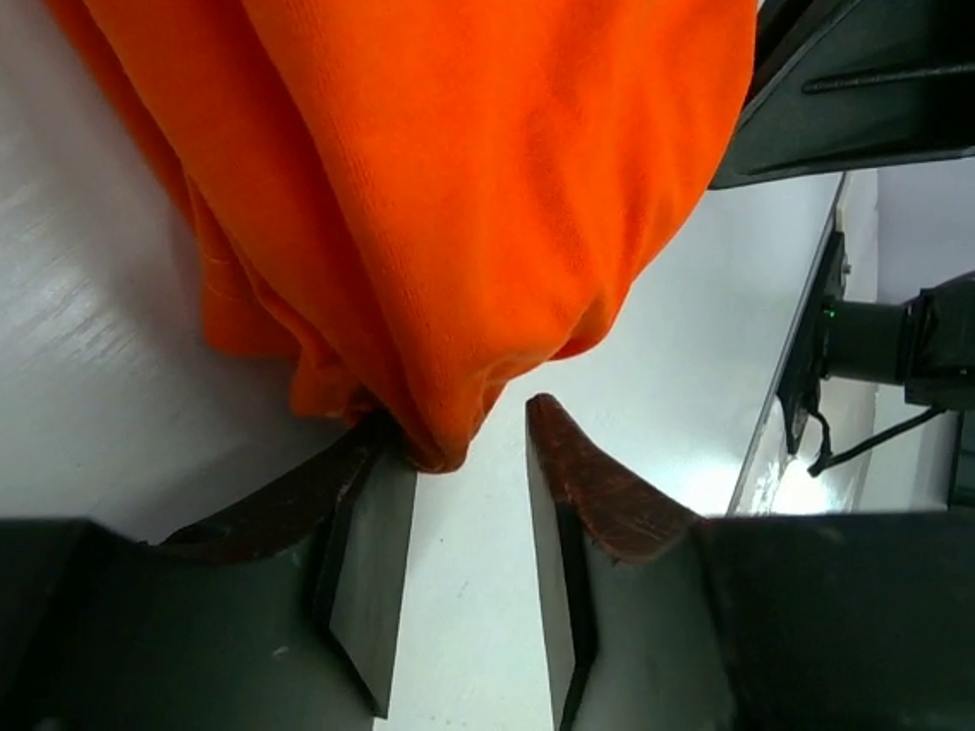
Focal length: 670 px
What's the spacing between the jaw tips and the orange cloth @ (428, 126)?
roughly 72 millimeters
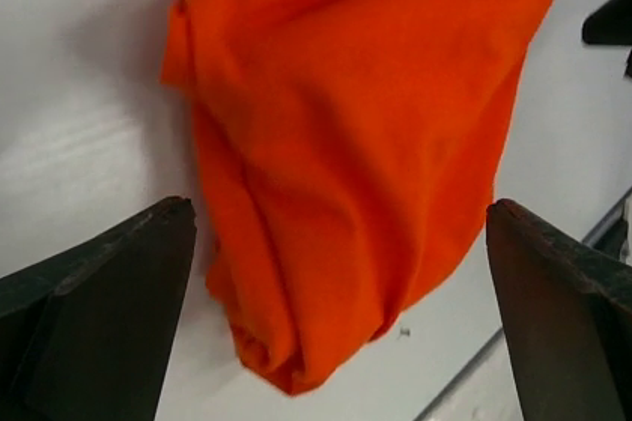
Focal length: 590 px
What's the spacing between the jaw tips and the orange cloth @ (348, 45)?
roughly 62 millimeters
